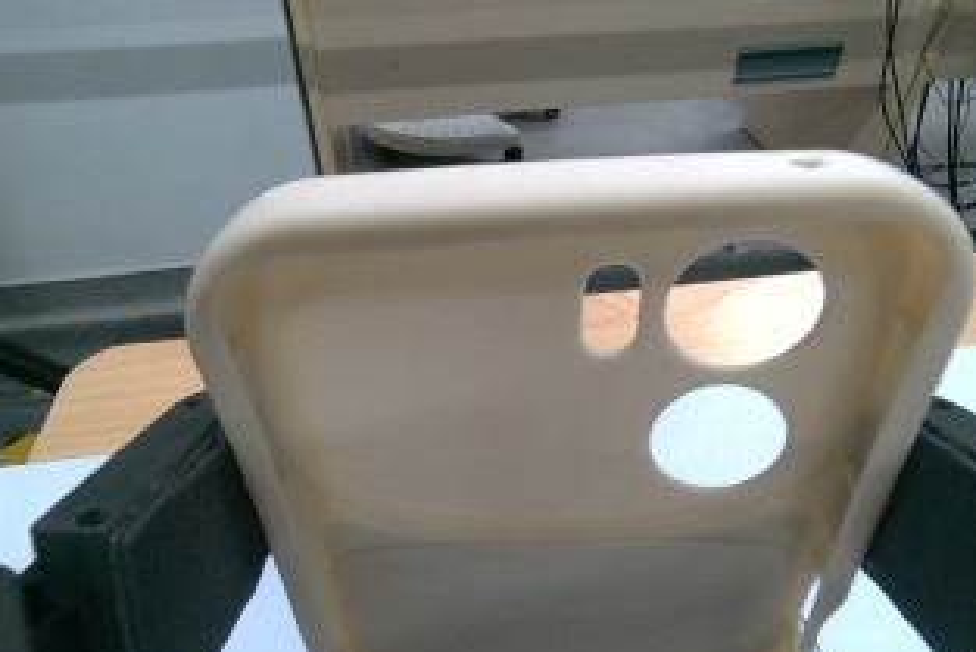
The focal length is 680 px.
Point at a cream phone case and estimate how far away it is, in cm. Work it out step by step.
Pixel: (575, 453)
Endpoints: (235, 449), (905, 449)
Apparent size = 905 - 235 = 670 px
Physical size ≈ 7.9 cm
Distance from the camera = focal length * physical size / apparent size = 680 * 7.9 / 670 = 8.0 cm
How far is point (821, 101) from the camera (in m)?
1.585
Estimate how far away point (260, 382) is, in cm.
7.6
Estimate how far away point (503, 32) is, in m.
1.194
